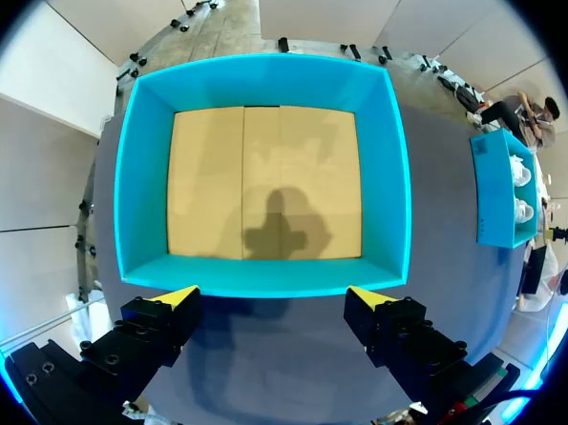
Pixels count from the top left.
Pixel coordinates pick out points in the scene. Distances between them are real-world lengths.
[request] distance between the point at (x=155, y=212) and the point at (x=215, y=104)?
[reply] 22.0 centimetres
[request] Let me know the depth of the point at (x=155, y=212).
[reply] 28.7 centimetres
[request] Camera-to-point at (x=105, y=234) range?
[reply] 32.2 centimetres
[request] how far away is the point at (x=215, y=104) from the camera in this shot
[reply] 31.8 centimetres
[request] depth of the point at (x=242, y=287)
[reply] 21.4 centimetres
